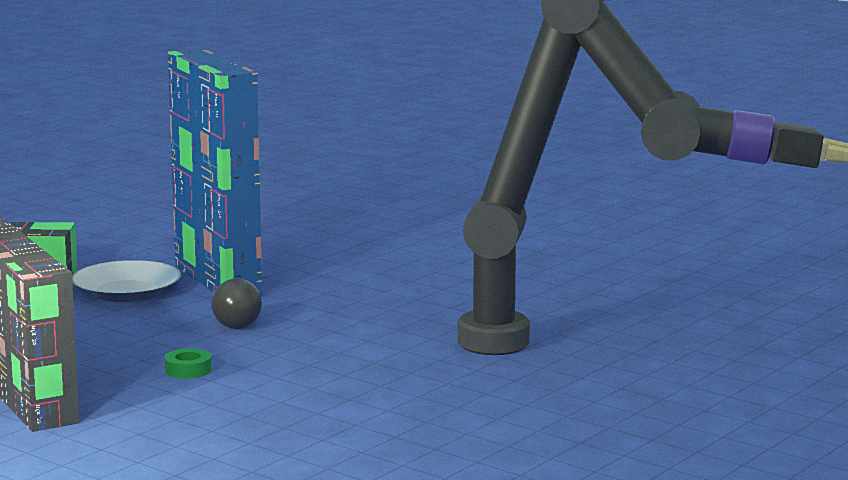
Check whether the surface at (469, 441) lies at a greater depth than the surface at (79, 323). no
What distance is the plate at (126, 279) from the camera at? approximately 2.79 m
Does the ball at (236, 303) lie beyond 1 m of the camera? yes
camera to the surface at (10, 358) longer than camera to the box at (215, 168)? no
